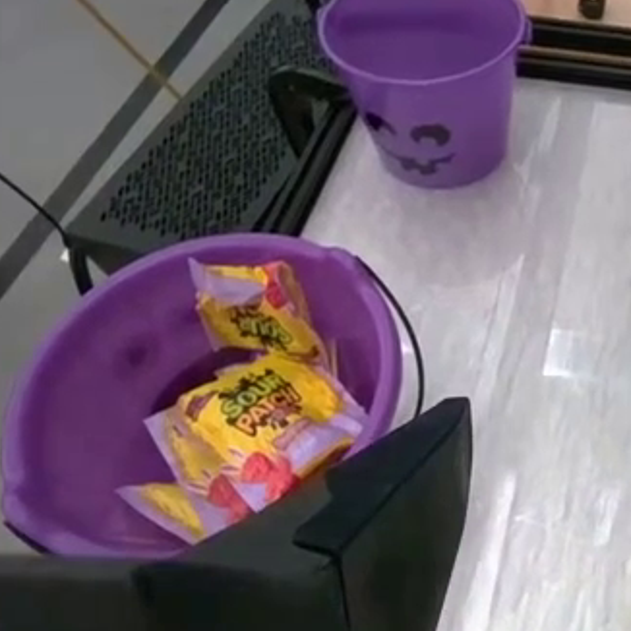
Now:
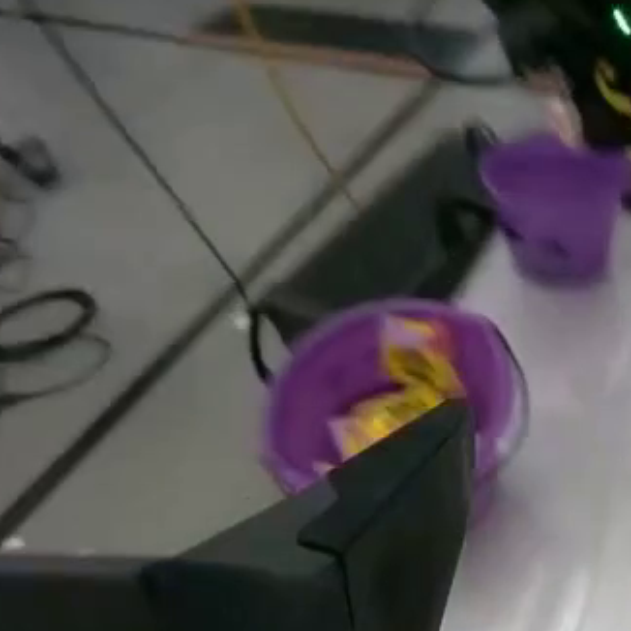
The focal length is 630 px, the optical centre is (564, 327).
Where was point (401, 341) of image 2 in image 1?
[223, 294]
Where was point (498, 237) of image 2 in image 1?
[359, 126]
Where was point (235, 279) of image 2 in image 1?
[40, 210]
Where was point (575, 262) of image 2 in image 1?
[463, 152]
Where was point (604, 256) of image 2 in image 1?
[502, 143]
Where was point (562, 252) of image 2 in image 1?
[444, 141]
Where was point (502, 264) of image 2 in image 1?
[368, 162]
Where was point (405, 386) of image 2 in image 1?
[249, 352]
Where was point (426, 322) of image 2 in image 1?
[254, 265]
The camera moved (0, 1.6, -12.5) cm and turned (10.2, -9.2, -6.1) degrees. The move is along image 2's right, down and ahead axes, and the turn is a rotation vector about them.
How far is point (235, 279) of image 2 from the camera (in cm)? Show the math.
Match in image 1: (40, 210)
Lens distortion: too large to triangulate
Depth by eye ≈ 193.8 cm
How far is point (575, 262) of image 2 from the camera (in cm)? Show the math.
Match in image 1: (463, 152)
Lens distortion: small
With the camera's turn undone = (463, 152) rotated by (-10.2, 9.2, 6.1) degrees = (579, 266)
Disparity in x = 579 - 575 = 4 px, too small to triangulate
Depth by eye ≈ 63.6 cm
